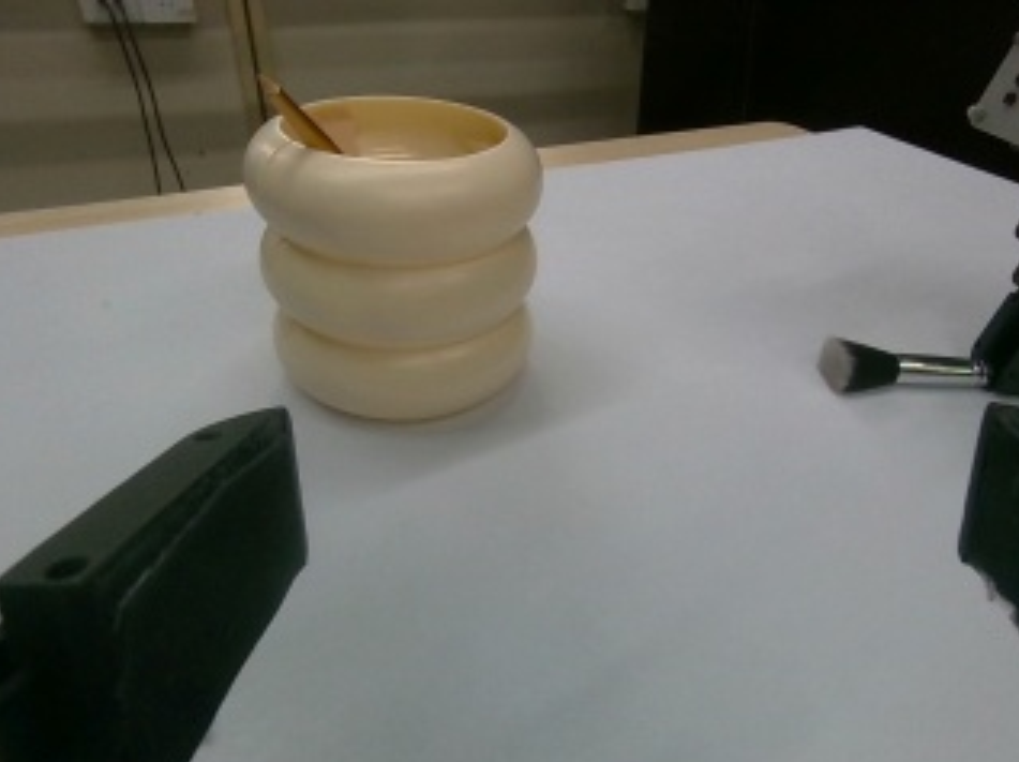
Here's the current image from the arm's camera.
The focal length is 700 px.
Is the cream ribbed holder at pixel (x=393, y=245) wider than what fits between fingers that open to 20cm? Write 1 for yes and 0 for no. 0
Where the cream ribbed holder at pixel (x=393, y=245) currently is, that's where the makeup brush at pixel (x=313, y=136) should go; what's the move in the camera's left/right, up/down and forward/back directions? Right 2.4cm, down 3.3cm, forward 0.4cm.
